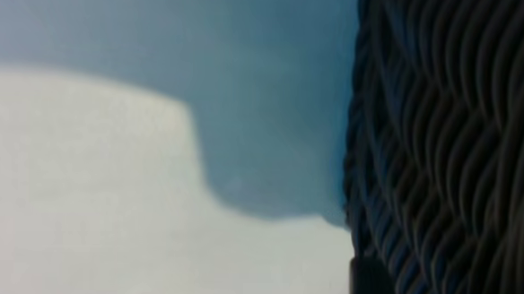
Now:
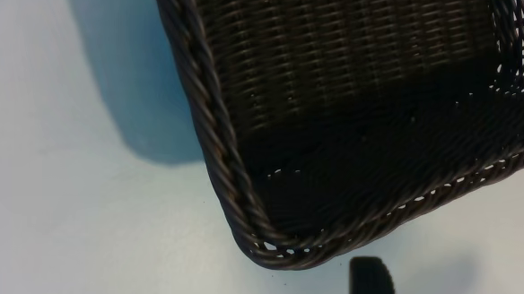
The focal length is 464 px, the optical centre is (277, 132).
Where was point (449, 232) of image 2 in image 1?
out of view
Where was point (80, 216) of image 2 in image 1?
out of view
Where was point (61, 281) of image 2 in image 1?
out of view
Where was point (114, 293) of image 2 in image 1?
out of view
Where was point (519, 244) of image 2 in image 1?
out of view
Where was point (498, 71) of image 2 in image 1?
out of view
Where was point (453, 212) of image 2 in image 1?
out of view
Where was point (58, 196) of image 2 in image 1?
out of view
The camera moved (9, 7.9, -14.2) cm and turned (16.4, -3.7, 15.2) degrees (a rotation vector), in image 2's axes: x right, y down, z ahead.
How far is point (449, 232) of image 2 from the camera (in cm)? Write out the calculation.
Match in image 1: out of view, so can't triangulate
Estimated depth ≈ 29.3 cm
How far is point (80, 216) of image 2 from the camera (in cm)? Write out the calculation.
Match in image 1: out of view, so can't triangulate
Estimated depth ≈ 19.3 cm
